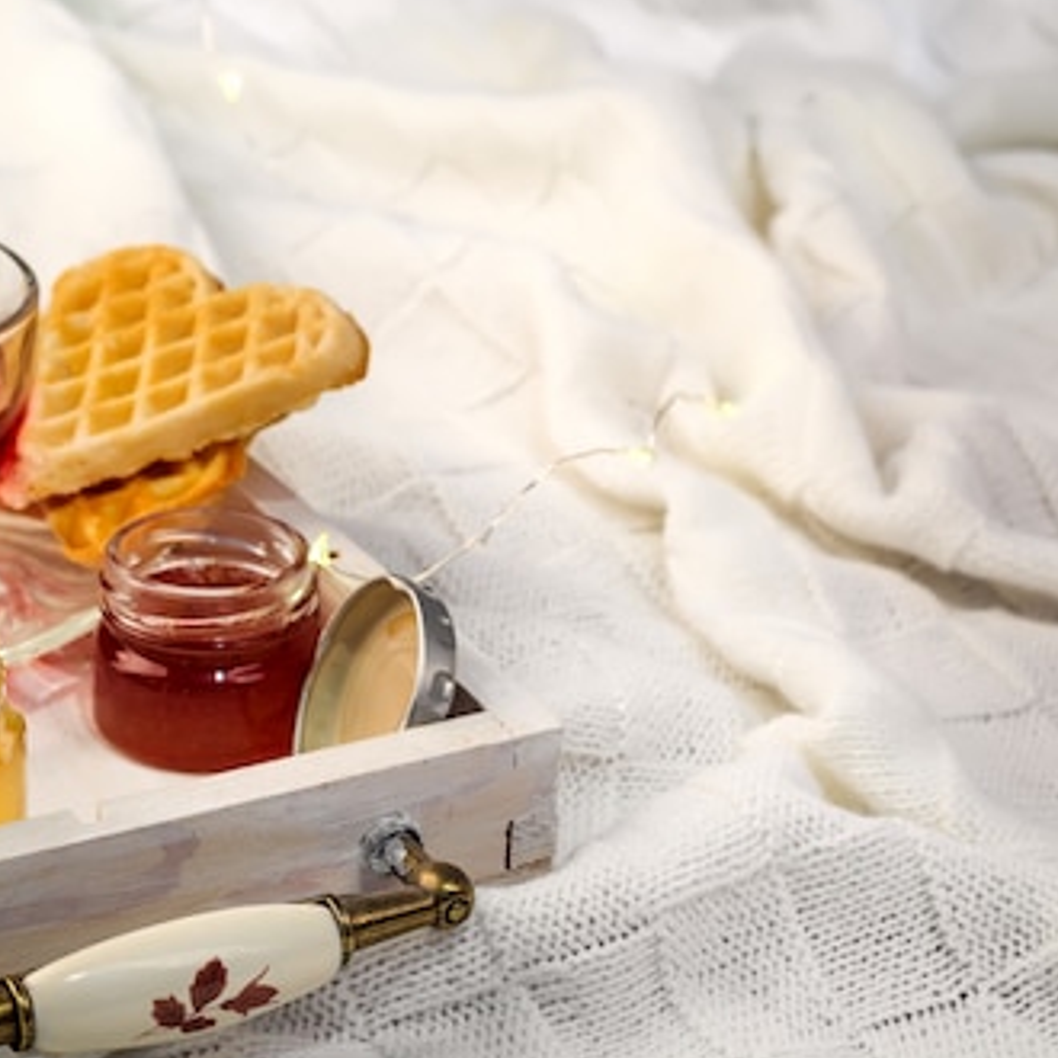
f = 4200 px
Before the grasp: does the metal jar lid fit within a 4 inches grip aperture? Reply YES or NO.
YES
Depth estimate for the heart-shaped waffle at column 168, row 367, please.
~34.4 inches
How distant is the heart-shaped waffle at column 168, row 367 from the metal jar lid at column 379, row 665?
~4.2 inches
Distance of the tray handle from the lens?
~28.1 inches
